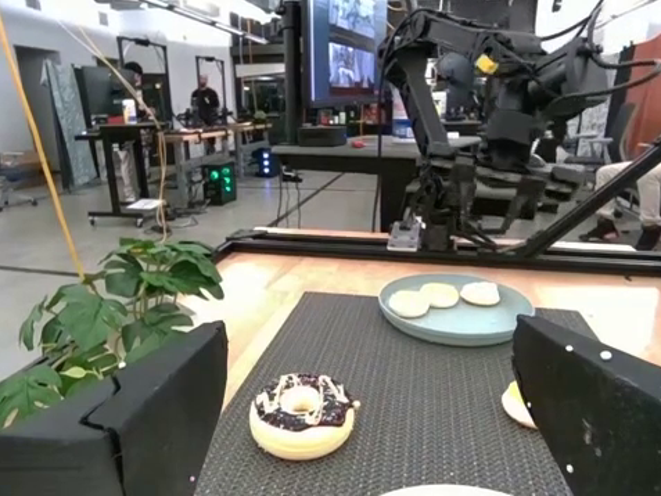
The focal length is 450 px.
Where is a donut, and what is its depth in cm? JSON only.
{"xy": [304, 406], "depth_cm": 35.3}
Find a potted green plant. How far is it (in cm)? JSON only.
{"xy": [110, 316], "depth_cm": 35.8}
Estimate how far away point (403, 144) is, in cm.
125.4
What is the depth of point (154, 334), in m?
0.383
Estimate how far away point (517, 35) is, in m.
0.571
